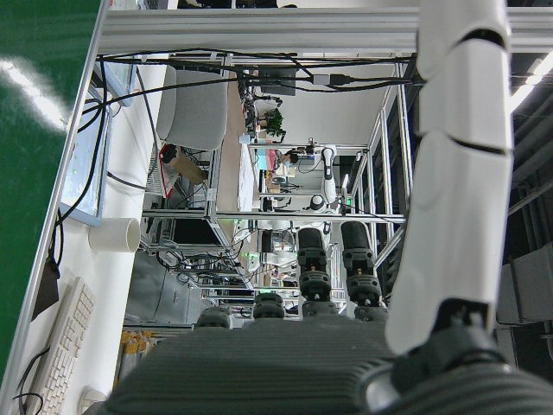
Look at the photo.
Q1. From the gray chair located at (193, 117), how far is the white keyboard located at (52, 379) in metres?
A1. 1.369 metres

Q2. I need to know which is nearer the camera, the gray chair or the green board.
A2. the green board

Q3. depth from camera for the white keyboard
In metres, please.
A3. 0.778 metres

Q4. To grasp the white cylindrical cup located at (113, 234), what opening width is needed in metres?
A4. 0.080 metres

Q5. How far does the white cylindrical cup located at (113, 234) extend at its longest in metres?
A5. 0.126 metres

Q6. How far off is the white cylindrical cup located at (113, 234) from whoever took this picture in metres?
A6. 0.959 metres

